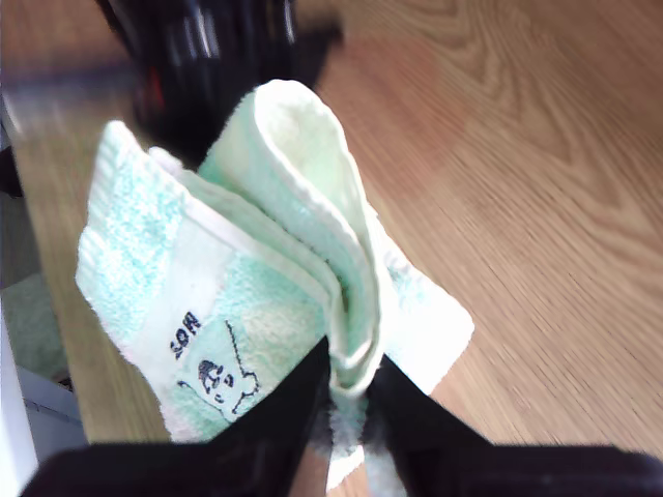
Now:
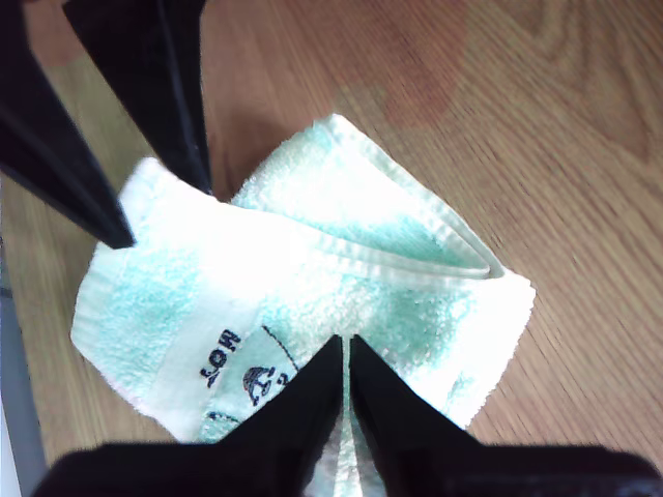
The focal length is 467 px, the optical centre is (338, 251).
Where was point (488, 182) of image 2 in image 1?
[459, 181]
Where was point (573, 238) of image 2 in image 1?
[526, 217]
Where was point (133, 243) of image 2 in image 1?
moved
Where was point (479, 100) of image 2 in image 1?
[445, 125]
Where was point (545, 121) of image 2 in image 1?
[495, 139]
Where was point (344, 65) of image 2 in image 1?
[340, 102]
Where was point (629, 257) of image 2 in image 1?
[567, 228]
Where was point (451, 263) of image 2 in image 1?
moved
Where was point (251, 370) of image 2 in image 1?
moved
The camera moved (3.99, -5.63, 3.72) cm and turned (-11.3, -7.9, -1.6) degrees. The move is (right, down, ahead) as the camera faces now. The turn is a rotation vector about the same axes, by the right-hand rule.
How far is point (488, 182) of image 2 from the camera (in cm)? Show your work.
Same point in image 1: (459, 181)
Lens distortion: small
Corrected for the turn = (459, 181) rotated by (11.3, 7.9, 1.6) degrees = (543, 81)
Shift in y = 81 - 182 = -101 px
Pixels from centre = 81 - 251 = -170 px
Depth = (focal length · move down - pixels from centre · move ahead) / shift = (467 · (-5.63) - (-170) · 3.72) / (-101) = (-2629.21 - (-632.4)) / (-101) = -1996.81 / (-101) = 19.8 cm
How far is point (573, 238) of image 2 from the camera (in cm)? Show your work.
Same point in image 1: (526, 217)
Lens distortion: small
Corrected for the turn = (526, 217) rotated by (11.3, 7.9, 1.6) degrees = (617, 123)
Shift in y = 123 - 238 = -115 px
Pixels from centre = 123 - 251 = -128 px
Depth = (focal length · move down - pixels from centre · move ahead) / shift = (467 · (-5.63) - (-128) · 3.72) / (-115) = (-2629.21 - (-476.16)) / (-115) = -2153.05 / (-115) = 18.7 cm
